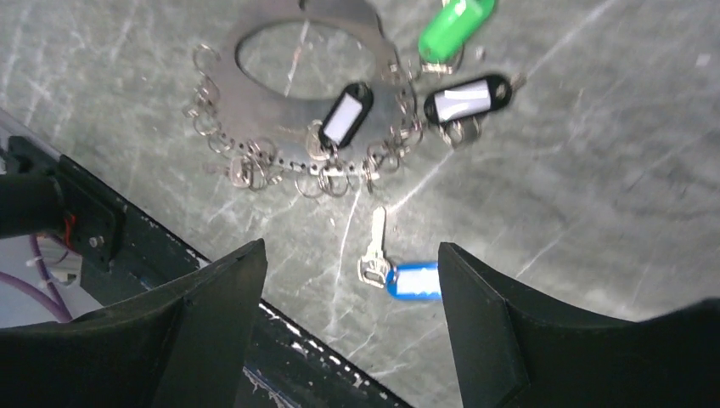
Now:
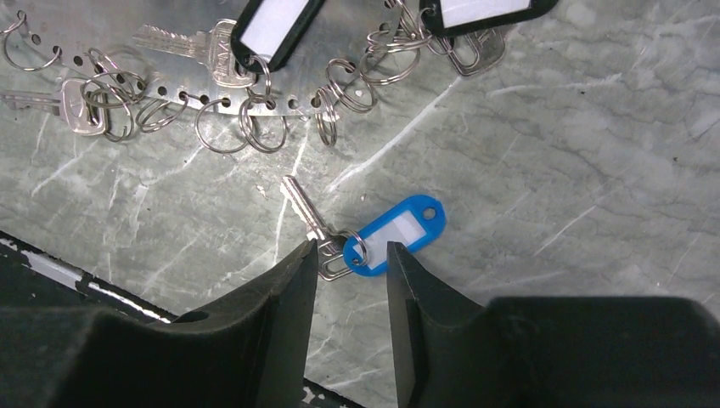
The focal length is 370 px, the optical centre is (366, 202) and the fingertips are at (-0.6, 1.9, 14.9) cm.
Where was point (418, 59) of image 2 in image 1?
[425, 139]
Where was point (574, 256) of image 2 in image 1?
[549, 278]
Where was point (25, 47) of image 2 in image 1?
[218, 140]
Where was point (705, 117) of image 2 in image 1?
[631, 173]
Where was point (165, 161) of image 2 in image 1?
[279, 203]
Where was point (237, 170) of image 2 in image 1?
[319, 209]
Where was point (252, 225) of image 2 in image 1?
[326, 246]
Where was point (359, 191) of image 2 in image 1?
[392, 224]
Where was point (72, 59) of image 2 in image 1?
[239, 145]
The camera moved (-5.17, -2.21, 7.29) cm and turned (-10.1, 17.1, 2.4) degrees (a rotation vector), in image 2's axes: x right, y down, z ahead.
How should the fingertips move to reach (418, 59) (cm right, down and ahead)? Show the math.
Same point in image 1: (425, 139)
Lens distortion: small
Without the rotation = (425, 139) rotated by (10.1, -17.1, -2.4) degrees = (309, 69)
Disparity in x = 309 − 418 = -109 px
Pixels from centre = 309 − 366 = -57 px
Depth = (focal length × move right − pixels from centre × move ahead) ÷ disparity = (370 × (-5.17) − (-57) × 7.29) ÷ (-109) = (-1912.9 − (-415.53)) ÷ (-109) = -1497.37 ÷ (-109) = 13.7 cm
Right of the camera = (x − centre x) × depth ÷ focal length = (418 − 366) × 13.7 ÷ 370 = 1.9 cm
Down from the camera = (y − centre y) × depth ÷ focal length = (59 − 202) × 13.7 ÷ 370 = -5.3 cm
From the fingertips = (right, down, depth) − fingertips = (1.9, -5.3, 13.7) − (-0.6, 1.9, 14.9) = (2.5, -7.2, -1.2) cm
Is that point where the fingertips would close? no
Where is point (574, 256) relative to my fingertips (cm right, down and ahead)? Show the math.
Same point in image 1: (549, 278)
Lens distortion: small
Without the rotation = (549, 278) rotated by (10.1, -17.1, -2.4) degrees = (425, 203)
Disparity in x = 425 − 574 = -149 px
Pixels from centre = 425 − 366 = 59 px
Depth = (focal length × move right − pixels from centre × move ahead) ÷ disparity = (370 × (-5.17) − 59 × 7.29) ÷ (-149) = (-1912.9 − 430.11) ÷ (-149) = -2343.01 ÷ (-149) = 15.7 cm
Right of the camera = (x − centre x) × depth ÷ focal length = (574 − 366) × 15.7 ÷ 370 = 8.8 cm
Down from the camera = (y − centre y) × depth ÷ focal length = (256 − 202) × 15.7 ÷ 370 = 2.3 cm
From the fingertips = (right, down, depth) − fingertips = (8.8, 2.3, 15.7) − (-0.6, 1.9, 14.9) = (9.4, 0.4, 0.8) cm
Is that point where the fingertips would close? no
